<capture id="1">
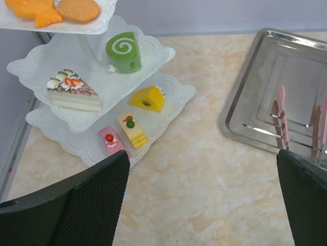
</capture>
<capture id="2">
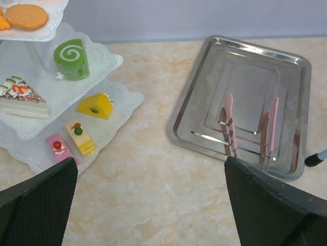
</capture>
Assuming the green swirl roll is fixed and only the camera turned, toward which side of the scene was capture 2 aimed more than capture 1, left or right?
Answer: Right
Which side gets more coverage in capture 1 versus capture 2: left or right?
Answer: Left
